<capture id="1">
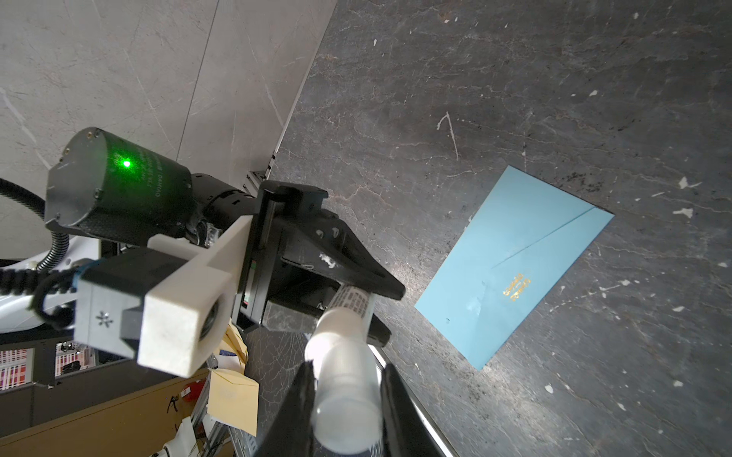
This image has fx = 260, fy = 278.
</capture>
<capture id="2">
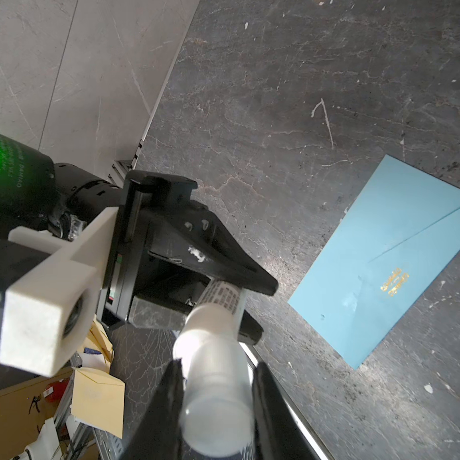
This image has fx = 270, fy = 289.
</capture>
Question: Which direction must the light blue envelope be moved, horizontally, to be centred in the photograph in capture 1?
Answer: left

